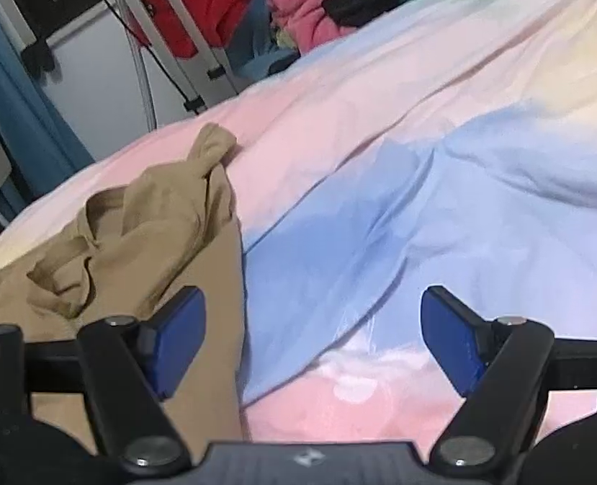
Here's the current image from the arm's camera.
lens-to-spot at pixel <28, 161> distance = 1.78 metres.
the spot at pixel <557, 130> depth estimate = 0.37 metres.
the spot at pixel <137, 117> depth (from camera) = 1.83 metres.
sensor-to-spot at pixel <425, 377> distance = 0.29 metres.
